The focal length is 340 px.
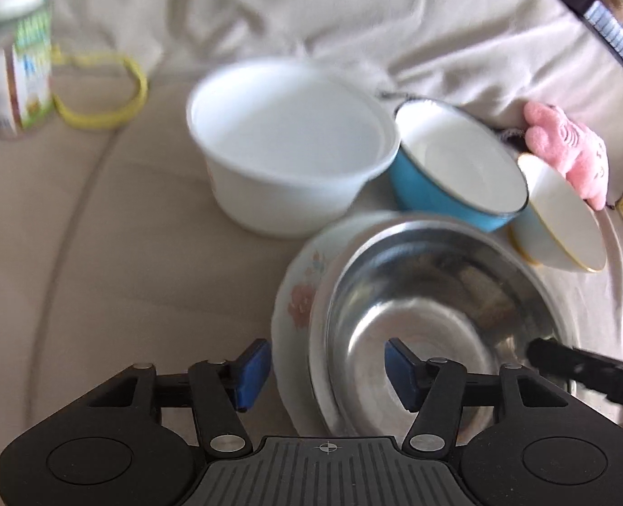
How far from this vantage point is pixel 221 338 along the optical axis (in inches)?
8.12

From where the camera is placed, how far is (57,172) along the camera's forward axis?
0.243 meters

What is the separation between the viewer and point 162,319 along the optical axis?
205 mm

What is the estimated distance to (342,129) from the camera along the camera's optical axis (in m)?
0.253

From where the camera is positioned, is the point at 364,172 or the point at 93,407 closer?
the point at 93,407

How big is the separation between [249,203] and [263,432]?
0.141m

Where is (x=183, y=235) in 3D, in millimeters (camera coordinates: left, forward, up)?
(95, 239, 13)

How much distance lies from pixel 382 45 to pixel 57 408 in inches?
20.33

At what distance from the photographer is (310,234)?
0.254 metres

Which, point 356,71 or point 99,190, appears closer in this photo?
point 99,190

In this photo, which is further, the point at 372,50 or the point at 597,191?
the point at 597,191

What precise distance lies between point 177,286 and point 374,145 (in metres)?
0.168

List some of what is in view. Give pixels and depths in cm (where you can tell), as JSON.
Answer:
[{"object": "floral plate", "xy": [298, 299]}, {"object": "steel bowl", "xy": [439, 327], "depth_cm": 19.0}, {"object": "sofa seat", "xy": [76, 258], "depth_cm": 21.4}]

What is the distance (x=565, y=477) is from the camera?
38mm

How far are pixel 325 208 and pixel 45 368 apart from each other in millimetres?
224

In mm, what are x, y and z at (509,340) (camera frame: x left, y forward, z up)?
(-124, 181, -54)

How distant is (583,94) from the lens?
0.422m

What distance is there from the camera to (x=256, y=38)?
14.83 inches
